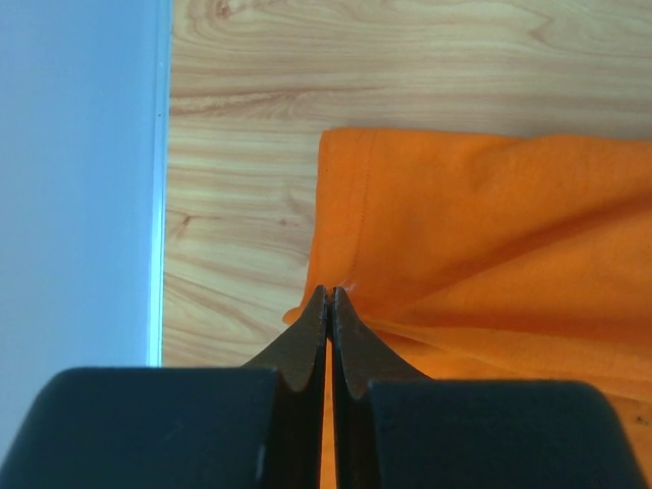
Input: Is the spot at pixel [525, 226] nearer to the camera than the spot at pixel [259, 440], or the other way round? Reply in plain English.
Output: The spot at pixel [259, 440] is in front.
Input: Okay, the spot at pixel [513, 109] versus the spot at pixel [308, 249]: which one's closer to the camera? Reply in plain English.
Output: The spot at pixel [513, 109] is nearer the lens.
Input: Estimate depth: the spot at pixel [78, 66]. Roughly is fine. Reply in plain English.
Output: 25cm from the camera.
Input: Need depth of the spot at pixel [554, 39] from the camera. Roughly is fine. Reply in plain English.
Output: 16cm or so.
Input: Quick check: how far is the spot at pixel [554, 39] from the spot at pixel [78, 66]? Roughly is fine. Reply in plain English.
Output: Approximately 27cm.
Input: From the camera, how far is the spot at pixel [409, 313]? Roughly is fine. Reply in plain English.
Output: About 20cm.
